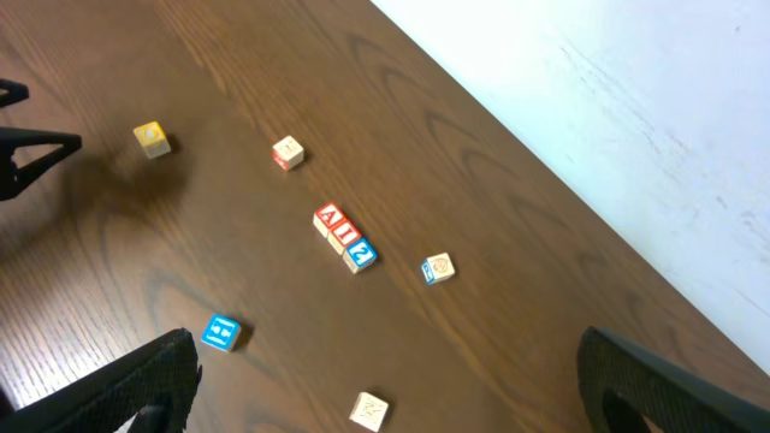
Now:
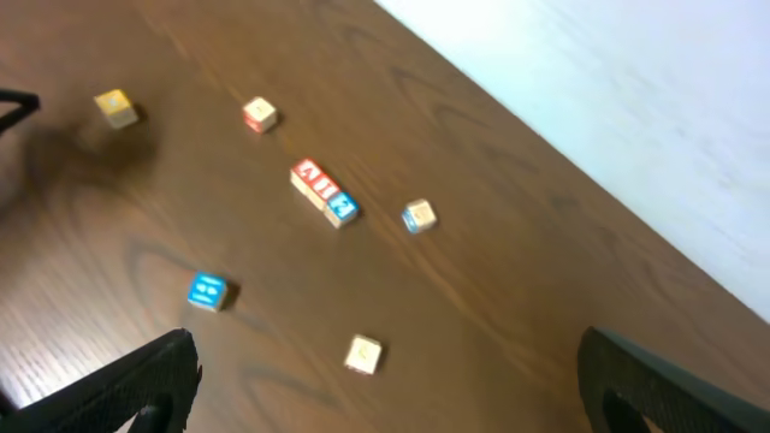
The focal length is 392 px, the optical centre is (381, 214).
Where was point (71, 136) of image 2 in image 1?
[108, 164]
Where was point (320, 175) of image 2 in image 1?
[342, 219]
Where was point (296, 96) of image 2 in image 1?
[325, 135]
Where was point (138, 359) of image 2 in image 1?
on the gripper
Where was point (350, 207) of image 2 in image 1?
[369, 254]
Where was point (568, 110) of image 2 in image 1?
[600, 165]
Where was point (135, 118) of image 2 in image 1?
[168, 149]
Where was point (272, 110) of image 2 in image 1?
[300, 149]
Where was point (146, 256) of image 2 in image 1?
[166, 290]
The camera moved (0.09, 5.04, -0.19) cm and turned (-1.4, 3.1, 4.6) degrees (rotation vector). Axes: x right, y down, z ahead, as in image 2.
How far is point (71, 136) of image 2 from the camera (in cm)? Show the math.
In image 1: (108, 164)
Lens distortion: small
Without the rotation = (108, 164) rotated by (1.4, -3.1, -4.6) degrees = (71, 176)
Parallax in y = 176 - 136 = 40 px
Pixels from centre = 176 - 214 = -38 px
Depth = (focal length · move down - pixels from centre · move ahead) / parallax = (392 · 5.04 - (-38) · (-0.19)) / 40 = (1975.68 - 7.22) / 40 = 1968.46 / 40 = 49.2 cm
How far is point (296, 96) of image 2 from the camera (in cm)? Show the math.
In image 1: (325, 135)
Lens distortion: small
Without the rotation = (325, 135) rotated by (1.4, -3.1, -4.6) degrees = (296, 130)
Parallax in y = 130 - 96 = 34 px
Pixels from centre = 130 - 214 = -84 px
Depth = (focal length · move down - pixels from centre · move ahead) / parallax = (392 · 5.04 - (-84) · (-0.19)) / 34 = (1975.68 - 15.96) / 34 = 1959.72 / 34 = 57.6 cm
